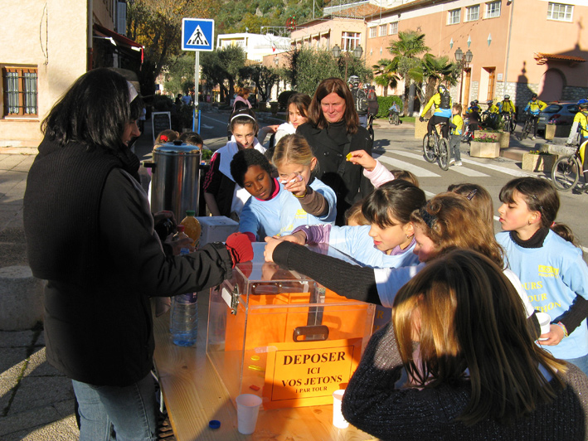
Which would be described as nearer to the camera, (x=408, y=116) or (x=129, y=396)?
(x=129, y=396)

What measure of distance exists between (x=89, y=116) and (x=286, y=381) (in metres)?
1.14

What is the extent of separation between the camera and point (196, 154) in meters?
3.92

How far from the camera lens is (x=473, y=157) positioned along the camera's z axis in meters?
16.8

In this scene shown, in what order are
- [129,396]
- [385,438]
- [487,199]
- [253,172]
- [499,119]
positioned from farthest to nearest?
[499,119]
[253,172]
[487,199]
[129,396]
[385,438]

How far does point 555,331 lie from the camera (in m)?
2.38

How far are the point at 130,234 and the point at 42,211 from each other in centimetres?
29

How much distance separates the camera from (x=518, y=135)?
25.1 m

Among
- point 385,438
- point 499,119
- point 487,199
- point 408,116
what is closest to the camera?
point 385,438

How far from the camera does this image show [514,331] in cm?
135

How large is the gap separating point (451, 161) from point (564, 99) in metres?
26.6

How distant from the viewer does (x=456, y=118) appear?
14883mm

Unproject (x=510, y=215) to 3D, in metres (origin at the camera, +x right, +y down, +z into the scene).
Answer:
(1.16, -0.02, 2.78)

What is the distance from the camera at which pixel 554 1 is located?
114 ft

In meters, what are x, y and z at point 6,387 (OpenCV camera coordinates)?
(-1.98, 1.15, 3.59)

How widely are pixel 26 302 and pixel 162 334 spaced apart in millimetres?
2374

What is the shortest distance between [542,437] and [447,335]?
1.28ft

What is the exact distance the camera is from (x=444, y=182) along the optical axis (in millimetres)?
12102

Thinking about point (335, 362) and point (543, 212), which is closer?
point (335, 362)

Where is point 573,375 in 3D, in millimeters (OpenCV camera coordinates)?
(796, 443, 1482)

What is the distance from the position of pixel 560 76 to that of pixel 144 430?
40.5 metres

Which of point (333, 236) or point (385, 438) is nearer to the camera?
point (385, 438)

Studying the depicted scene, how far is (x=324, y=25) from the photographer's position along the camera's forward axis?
51938mm
